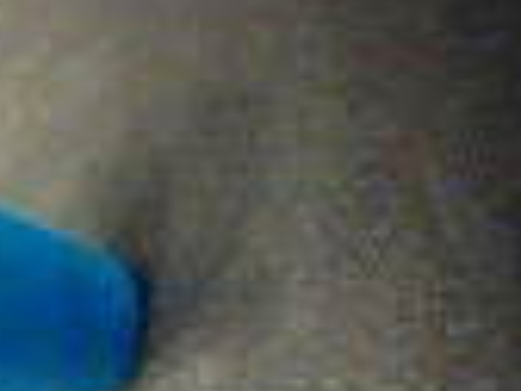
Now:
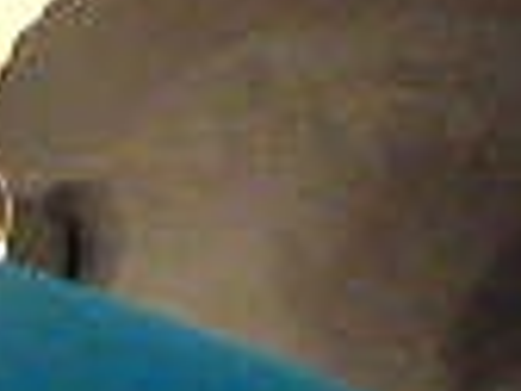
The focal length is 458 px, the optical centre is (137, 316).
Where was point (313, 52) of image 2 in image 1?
out of view
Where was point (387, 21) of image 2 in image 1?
[26, 54]
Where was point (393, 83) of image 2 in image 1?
[21, 100]
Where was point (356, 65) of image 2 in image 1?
[10, 101]
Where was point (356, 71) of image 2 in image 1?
[9, 105]
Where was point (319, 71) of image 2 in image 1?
out of view
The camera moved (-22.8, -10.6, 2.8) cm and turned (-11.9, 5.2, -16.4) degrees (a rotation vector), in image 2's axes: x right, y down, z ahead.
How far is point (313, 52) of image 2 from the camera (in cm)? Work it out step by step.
In image 1: out of view, so can't triangulate
Depth ~ 31.0 cm
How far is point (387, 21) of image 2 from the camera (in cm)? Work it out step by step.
In image 1: (26, 54)
Lens distortion: too large to triangulate
Depth ~ 26.9 cm
